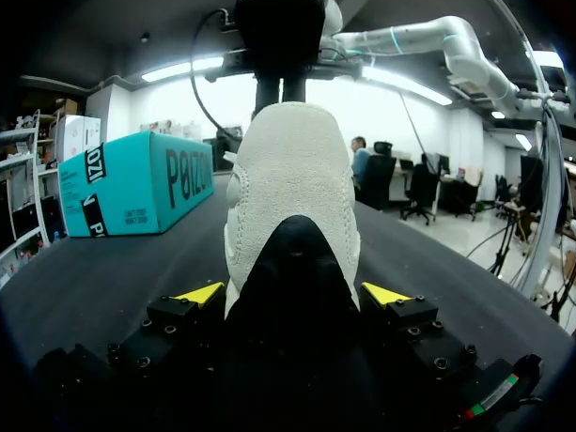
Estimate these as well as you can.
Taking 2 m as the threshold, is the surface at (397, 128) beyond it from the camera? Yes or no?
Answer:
Yes.
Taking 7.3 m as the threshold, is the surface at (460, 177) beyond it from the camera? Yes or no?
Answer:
No.
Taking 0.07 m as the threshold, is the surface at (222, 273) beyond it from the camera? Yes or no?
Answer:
Yes.
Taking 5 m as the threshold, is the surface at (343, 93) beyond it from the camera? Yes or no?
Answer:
No.
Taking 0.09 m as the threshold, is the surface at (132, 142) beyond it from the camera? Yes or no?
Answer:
Yes.
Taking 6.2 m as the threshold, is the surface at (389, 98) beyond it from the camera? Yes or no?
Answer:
No.
